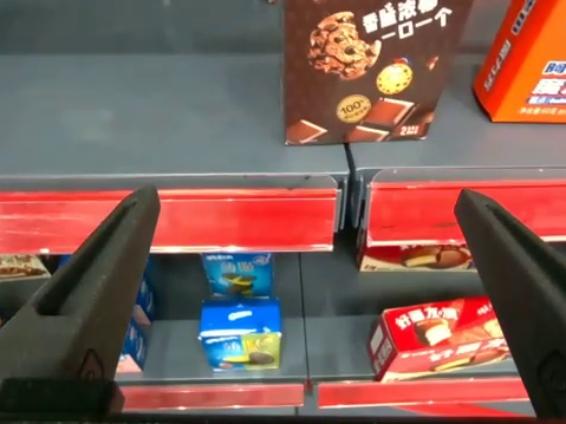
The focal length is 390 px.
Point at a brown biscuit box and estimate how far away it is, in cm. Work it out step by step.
Position in the image: (370, 46)
Edge pixels: (284, 72), (447, 72)
Size in pixels = 447 - 284 = 163 px
Real size ≈ 8.8 cm
Depth = focal length * real size / size in pixels = 390 * 8.8 / 163 = 21.1 cm
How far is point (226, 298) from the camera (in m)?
0.580
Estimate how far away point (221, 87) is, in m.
0.279
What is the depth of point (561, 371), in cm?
7.7
